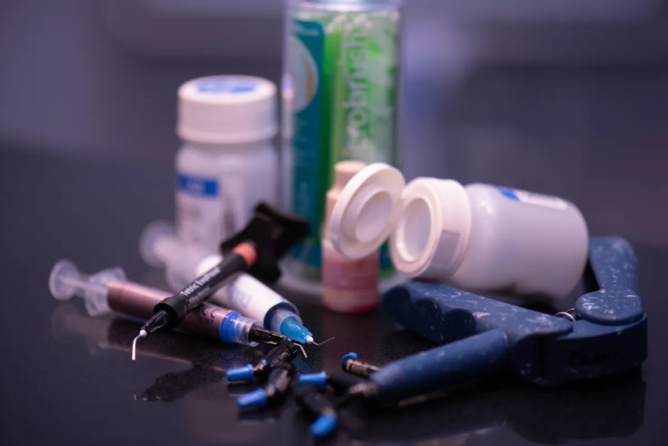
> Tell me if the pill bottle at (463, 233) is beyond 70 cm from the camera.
nope
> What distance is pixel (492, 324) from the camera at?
42.1 cm
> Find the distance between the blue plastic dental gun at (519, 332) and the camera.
41.2 cm
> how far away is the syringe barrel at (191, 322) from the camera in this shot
45.0 cm
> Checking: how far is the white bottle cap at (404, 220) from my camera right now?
47.7 cm
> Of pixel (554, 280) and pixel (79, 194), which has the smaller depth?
pixel (554, 280)
